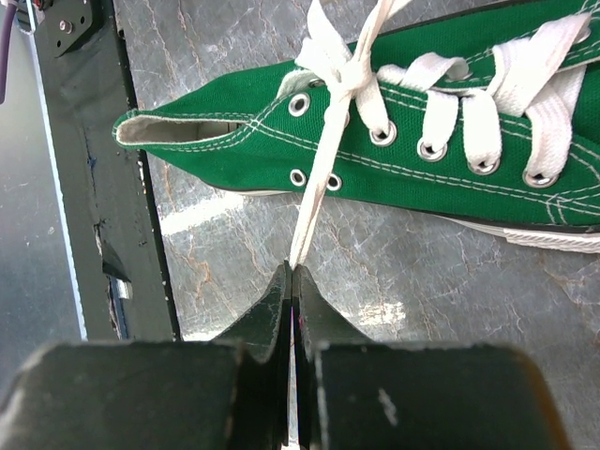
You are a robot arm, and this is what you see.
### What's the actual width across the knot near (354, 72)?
1.1 cm

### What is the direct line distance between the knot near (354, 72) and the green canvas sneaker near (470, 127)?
4.1 cm

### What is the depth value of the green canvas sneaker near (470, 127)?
11.6 cm

